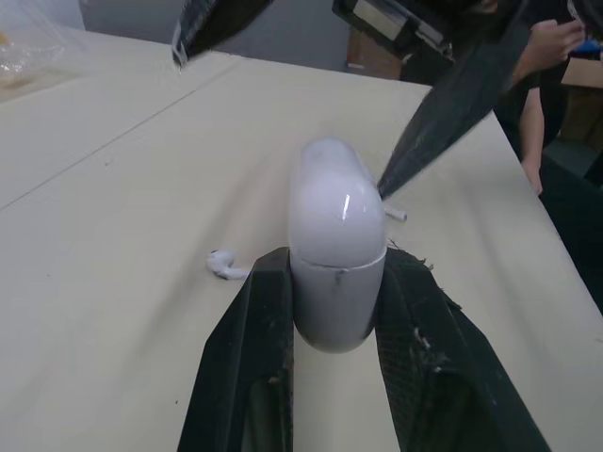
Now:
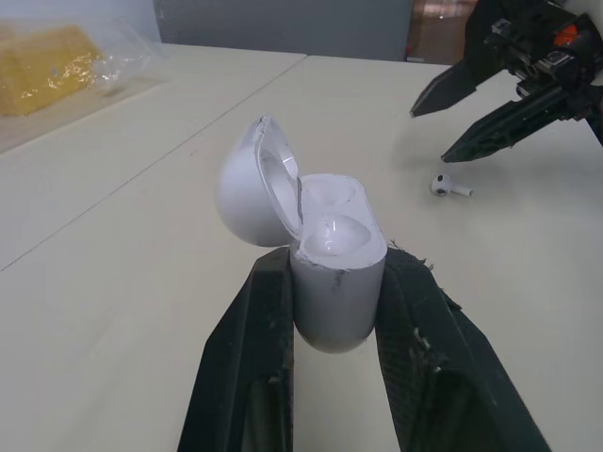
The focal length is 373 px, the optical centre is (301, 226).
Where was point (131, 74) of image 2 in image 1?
[40, 66]
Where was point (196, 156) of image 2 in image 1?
[113, 167]
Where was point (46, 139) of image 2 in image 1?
out of view
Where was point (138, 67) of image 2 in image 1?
[49, 58]
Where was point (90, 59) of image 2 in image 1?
out of view
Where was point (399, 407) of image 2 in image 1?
on the gripper
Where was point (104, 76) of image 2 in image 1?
[3, 66]
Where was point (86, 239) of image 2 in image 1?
out of view
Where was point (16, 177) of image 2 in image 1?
out of view
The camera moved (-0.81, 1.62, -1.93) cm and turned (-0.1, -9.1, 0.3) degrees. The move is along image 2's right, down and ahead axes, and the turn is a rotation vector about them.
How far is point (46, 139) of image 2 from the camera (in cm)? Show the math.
Match in image 1: out of view, so can't triangulate
Depth ≈ 39.9 cm
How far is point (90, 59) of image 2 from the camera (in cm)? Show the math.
Match in image 1: out of view, so can't triangulate
Depth ≈ 49.2 cm
